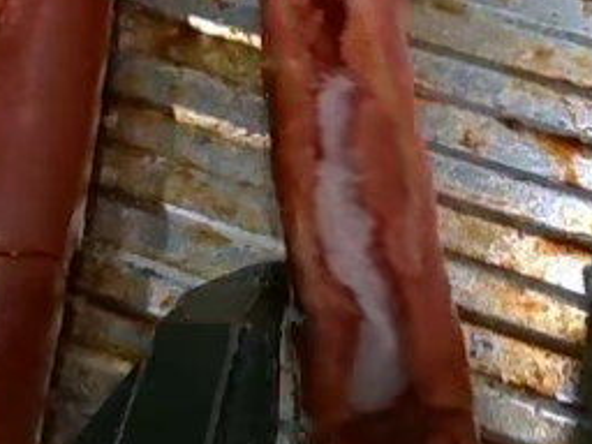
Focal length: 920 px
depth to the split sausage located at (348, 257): 99 millimetres.
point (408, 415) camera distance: 95 millimetres.
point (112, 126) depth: 124 millimetres.
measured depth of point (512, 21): 117 millimetres.
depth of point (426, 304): 98 millimetres.
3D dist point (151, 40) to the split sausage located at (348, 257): 47 millimetres.
